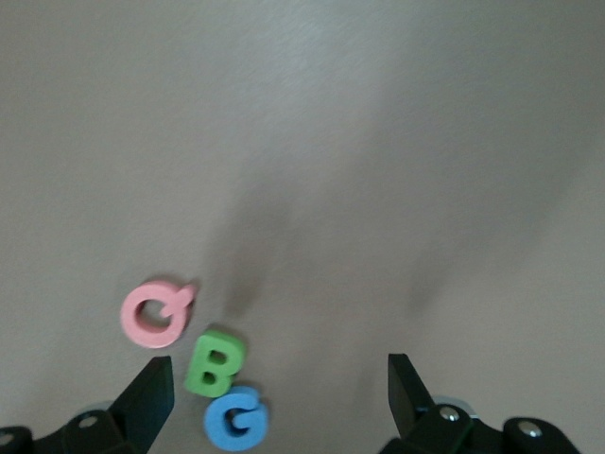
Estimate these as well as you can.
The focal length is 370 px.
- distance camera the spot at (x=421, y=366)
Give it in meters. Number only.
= 0.192
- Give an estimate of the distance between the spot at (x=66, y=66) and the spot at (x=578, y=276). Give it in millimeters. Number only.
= 280
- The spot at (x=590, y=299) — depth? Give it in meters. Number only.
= 0.190
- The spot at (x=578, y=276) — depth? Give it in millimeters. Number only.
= 189
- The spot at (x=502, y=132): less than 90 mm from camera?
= no
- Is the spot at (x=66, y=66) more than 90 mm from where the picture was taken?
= yes
